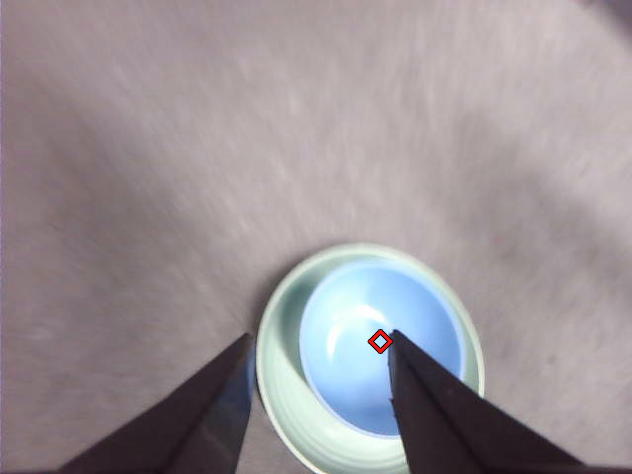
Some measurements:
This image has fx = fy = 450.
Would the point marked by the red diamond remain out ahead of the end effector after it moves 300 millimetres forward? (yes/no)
no
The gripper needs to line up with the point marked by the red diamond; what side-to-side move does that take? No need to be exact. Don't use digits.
fifty-two millimetres right
